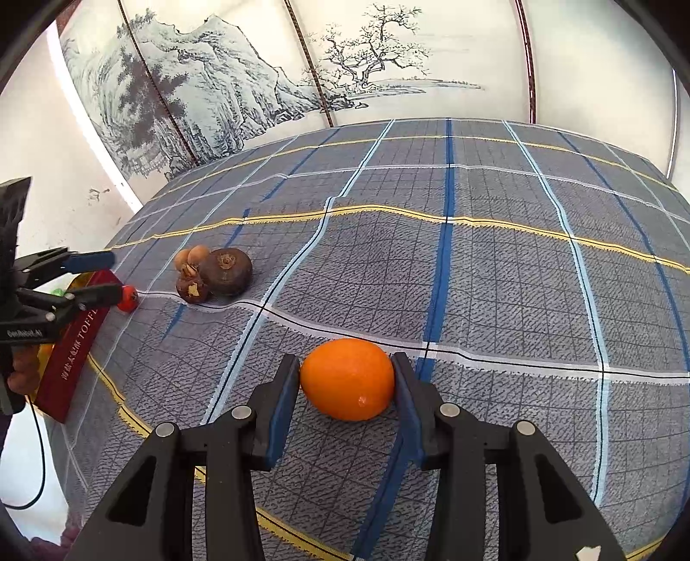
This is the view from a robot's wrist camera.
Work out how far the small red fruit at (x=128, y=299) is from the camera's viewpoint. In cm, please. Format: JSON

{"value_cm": 22.8}

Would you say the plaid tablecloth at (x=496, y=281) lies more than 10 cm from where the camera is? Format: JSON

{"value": true}

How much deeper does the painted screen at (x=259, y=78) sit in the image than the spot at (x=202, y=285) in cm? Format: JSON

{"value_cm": 29.9}

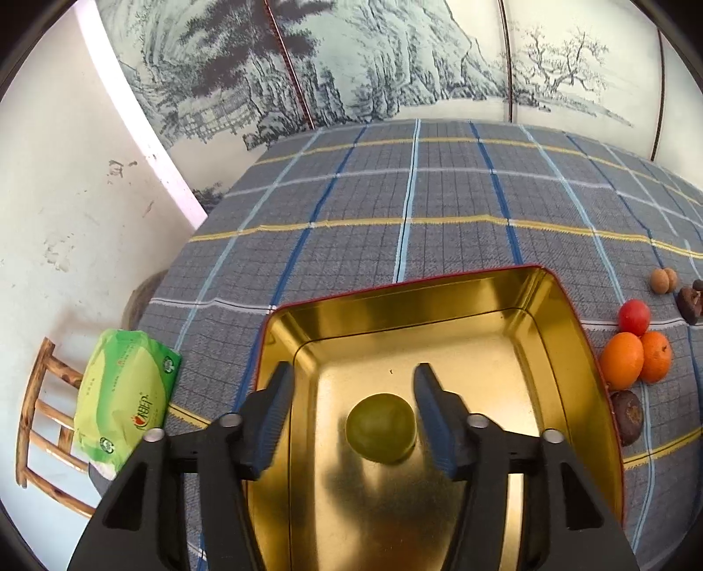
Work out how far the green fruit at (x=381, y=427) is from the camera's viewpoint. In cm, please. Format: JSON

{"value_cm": 12.1}

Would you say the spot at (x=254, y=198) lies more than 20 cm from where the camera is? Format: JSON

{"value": true}

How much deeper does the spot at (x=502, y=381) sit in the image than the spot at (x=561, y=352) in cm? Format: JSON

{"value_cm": 2.5}

